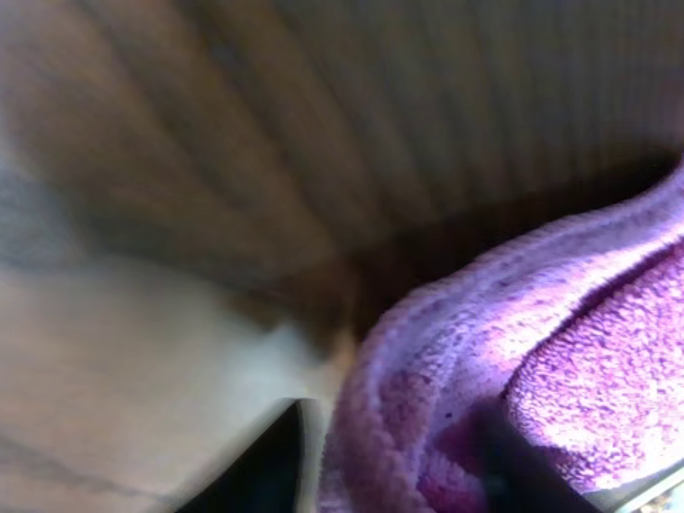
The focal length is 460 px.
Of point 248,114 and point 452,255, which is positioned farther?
point 452,255

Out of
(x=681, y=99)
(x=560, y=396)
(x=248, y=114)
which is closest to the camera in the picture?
(x=248, y=114)

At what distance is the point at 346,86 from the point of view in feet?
0.207

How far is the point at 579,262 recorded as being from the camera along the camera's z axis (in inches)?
3.88

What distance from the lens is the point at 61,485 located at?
0.346ft

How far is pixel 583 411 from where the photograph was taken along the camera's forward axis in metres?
0.124

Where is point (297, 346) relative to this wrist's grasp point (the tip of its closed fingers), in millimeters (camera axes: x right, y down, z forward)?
(-18, -14, 7)

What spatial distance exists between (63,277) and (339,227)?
41mm

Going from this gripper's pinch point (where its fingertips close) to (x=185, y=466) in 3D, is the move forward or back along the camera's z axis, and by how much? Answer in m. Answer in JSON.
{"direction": "forward", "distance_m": 0.025}

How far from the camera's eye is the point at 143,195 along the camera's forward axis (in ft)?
0.212

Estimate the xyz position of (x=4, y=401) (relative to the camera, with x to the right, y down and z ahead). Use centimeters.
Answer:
(-5.6, 2.4, 8.2)

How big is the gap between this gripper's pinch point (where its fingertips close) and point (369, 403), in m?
0.023

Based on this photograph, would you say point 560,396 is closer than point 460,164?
No

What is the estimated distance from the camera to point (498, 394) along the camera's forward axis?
0.128 meters

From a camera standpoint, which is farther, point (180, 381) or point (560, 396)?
point (560, 396)

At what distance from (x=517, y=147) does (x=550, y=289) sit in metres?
0.039

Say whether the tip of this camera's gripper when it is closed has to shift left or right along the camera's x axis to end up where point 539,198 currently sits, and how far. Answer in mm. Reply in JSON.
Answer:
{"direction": "right", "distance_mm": 33}

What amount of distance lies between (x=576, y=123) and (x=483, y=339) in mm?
52

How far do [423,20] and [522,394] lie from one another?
10.7 centimetres

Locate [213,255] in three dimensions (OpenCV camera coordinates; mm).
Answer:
(-20, 0, 76)

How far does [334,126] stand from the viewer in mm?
67

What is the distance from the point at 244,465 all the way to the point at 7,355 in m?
0.041

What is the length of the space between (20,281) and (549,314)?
0.106m

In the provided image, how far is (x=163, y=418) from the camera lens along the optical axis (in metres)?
0.102

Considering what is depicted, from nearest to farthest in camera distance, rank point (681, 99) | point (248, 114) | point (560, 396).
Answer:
point (248, 114) → point (681, 99) → point (560, 396)

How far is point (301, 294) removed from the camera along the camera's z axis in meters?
0.090

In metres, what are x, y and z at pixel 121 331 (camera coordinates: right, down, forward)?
(-0.036, 0.012, 0.080)
